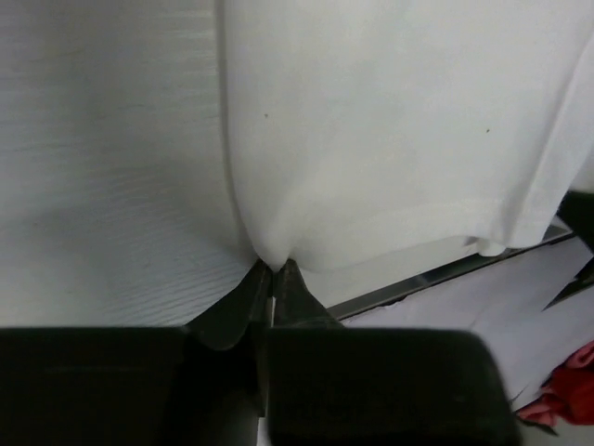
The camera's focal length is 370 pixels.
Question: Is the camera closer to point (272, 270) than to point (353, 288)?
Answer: yes

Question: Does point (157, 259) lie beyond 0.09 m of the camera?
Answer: yes

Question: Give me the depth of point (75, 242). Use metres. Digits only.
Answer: 0.107

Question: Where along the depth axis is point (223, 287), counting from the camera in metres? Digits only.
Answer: 0.147

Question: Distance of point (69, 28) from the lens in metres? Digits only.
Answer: 0.076

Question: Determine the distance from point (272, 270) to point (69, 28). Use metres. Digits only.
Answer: 0.088

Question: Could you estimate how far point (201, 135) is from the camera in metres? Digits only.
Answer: 0.103

